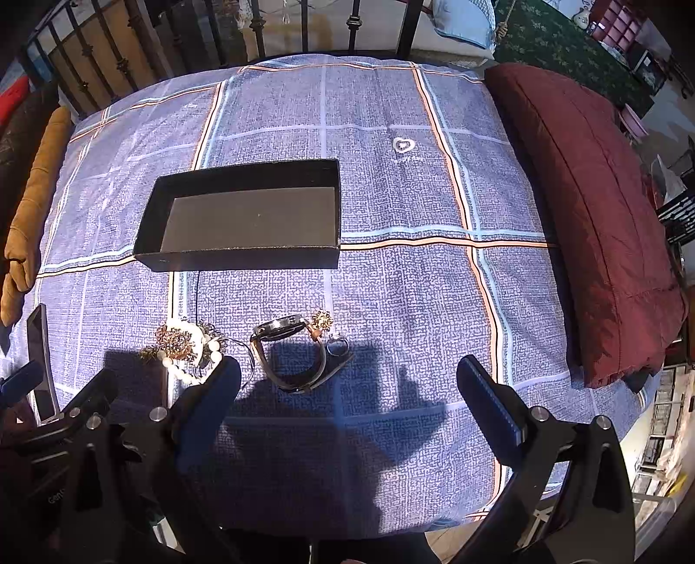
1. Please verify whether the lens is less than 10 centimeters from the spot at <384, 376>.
No.
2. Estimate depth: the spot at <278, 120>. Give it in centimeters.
29.8 centimeters.
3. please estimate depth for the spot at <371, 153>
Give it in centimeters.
29.2 centimeters.
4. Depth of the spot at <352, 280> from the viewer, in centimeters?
24.4 centimeters.
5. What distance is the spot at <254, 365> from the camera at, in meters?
0.211 meters.
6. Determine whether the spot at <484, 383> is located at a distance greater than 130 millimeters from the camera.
No.
